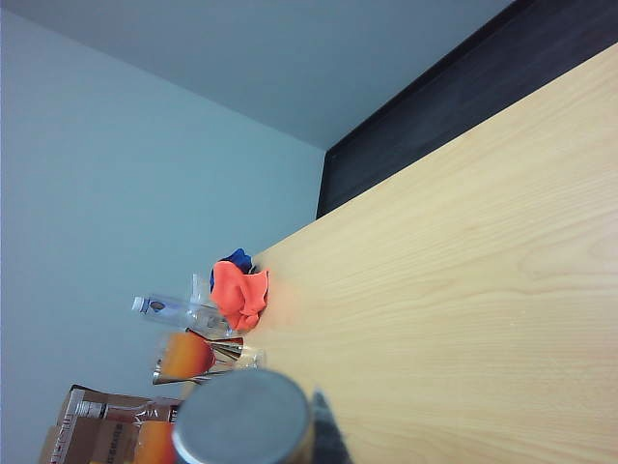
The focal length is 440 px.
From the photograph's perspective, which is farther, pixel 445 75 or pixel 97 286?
pixel 445 75

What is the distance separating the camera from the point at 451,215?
1.711 feet

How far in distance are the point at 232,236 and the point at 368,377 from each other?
168.1 centimetres

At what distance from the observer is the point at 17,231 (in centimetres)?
166.7

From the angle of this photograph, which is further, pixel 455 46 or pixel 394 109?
pixel 394 109

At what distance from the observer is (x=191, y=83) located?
7.140ft

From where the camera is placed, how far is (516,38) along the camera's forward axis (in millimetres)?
1599

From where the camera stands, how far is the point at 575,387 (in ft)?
1.116

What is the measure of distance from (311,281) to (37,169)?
1.498 m

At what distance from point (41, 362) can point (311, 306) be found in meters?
1.351

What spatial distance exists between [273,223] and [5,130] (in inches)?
48.04

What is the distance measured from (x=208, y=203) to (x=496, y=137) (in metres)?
1.794

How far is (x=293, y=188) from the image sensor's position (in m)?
2.463

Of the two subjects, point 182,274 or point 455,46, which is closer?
point 455,46

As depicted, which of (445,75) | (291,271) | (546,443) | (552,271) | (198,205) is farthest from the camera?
(198,205)

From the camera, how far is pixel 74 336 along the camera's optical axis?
5.542ft

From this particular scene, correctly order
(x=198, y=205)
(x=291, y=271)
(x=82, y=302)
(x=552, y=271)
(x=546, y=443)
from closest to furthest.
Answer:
(x=546, y=443) < (x=552, y=271) < (x=291, y=271) < (x=82, y=302) < (x=198, y=205)

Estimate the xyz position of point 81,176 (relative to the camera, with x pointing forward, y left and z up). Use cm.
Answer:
(184.3, 97.2, 22.6)

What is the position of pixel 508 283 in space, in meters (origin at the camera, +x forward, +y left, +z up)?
(0.423, -0.186, -0.051)

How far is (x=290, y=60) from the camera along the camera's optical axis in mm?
1970

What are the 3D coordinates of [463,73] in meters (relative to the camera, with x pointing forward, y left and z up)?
(1.816, -0.615, 0.644)

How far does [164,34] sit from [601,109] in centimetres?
188.6

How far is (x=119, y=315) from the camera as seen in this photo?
1.797m
